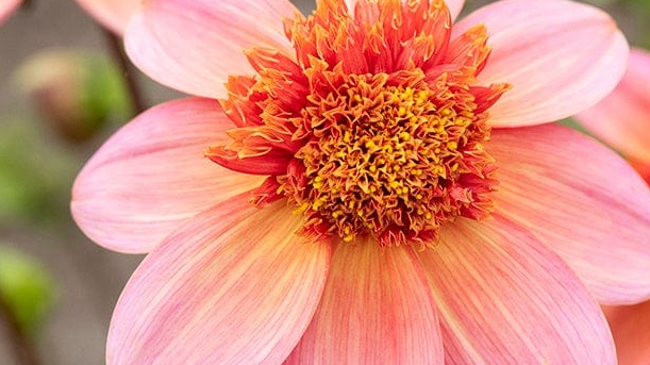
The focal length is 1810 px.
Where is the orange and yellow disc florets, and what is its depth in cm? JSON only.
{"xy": [368, 120], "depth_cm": 28.7}
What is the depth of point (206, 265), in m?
0.29
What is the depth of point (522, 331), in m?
0.28
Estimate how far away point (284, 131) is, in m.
0.28
